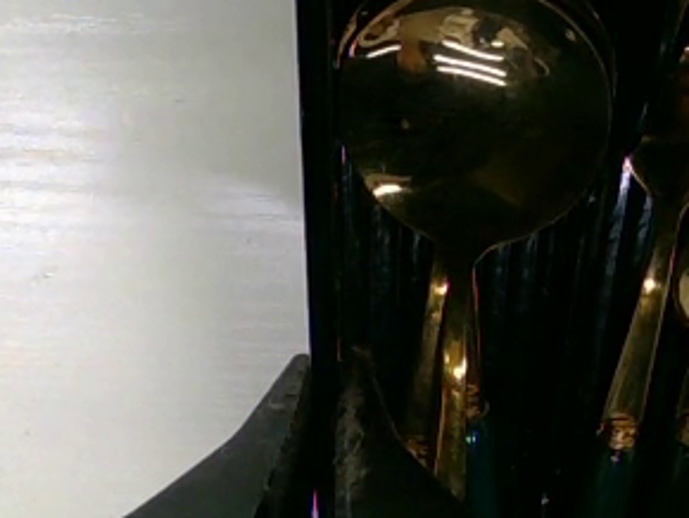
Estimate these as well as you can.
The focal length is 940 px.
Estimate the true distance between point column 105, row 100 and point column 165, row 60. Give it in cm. 1.3
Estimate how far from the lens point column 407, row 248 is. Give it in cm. 16.2
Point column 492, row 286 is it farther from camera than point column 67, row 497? no
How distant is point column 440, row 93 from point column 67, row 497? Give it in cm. 12.7
